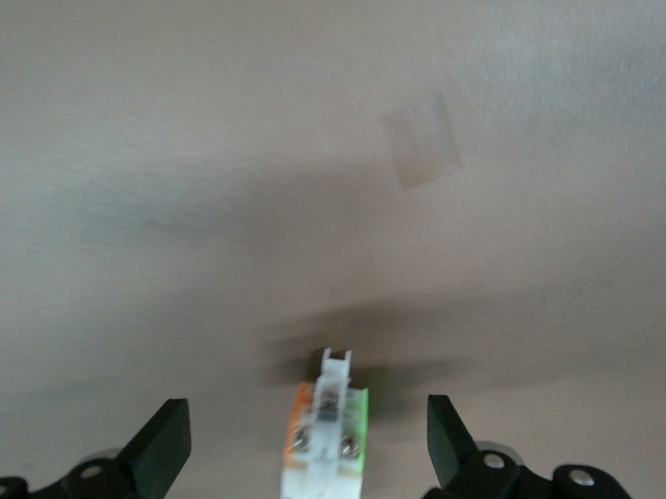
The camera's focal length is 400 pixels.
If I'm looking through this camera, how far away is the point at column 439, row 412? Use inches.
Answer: 5.3
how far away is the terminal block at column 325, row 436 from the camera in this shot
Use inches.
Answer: 5.7
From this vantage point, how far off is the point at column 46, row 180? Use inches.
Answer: 6.3
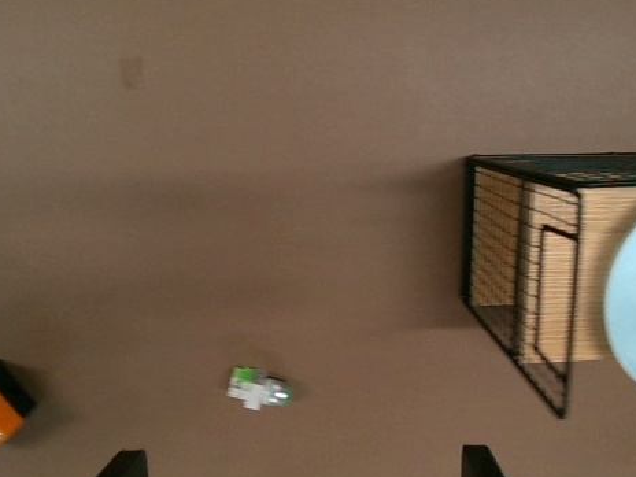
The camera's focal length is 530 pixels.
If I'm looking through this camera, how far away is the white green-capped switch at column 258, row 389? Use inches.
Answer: 22.0
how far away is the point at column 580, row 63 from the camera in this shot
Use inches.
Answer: 20.4
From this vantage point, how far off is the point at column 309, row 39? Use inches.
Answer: 20.2
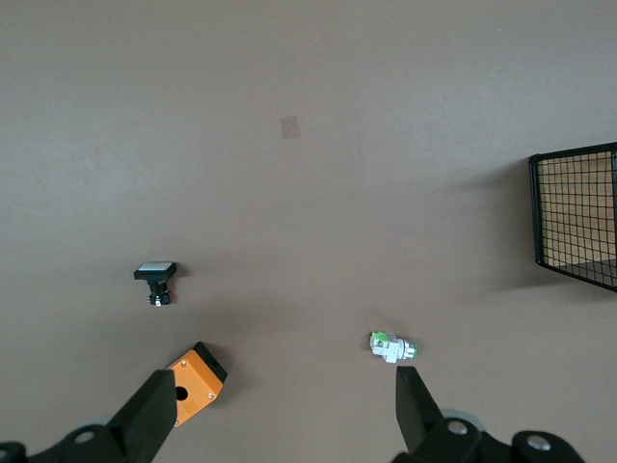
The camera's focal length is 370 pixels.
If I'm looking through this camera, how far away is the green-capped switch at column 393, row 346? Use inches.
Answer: 20.5
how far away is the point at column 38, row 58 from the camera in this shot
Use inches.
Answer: 20.3
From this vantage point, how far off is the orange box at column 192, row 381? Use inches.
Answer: 19.7
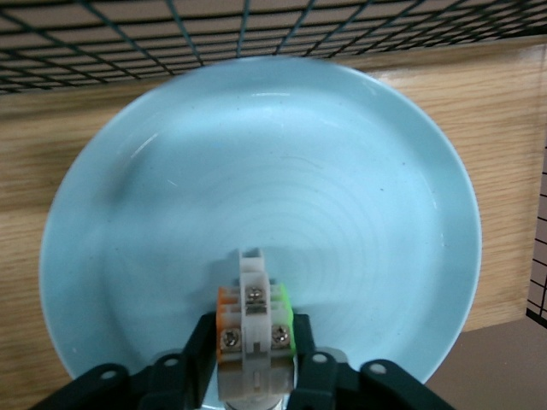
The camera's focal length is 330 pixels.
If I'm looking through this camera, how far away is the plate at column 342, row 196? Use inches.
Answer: 6.0
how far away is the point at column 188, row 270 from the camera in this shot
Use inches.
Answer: 5.9
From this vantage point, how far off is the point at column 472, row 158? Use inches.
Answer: 6.5
